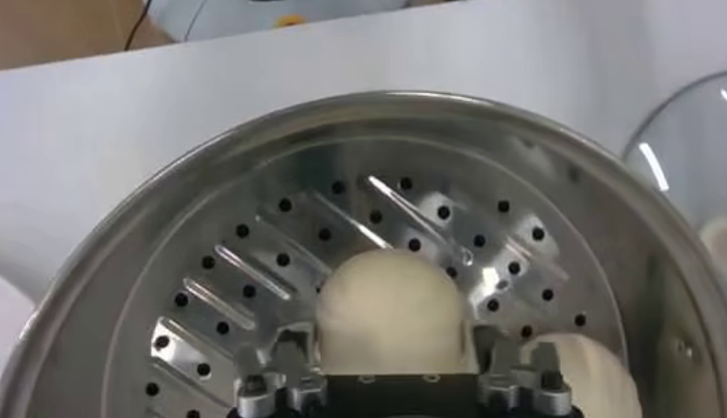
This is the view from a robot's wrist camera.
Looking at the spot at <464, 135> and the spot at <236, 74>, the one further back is the spot at <236, 74>.
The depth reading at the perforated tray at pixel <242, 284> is 22.4 centimetres.
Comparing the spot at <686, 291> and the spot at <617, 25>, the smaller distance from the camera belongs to the spot at <686, 291>.
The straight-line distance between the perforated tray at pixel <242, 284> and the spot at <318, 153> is 7.5 centimetres.
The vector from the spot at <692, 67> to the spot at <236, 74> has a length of 41.2 centimetres.
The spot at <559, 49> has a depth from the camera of 40.6 centimetres.
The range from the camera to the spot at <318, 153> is 22.8 centimetres.
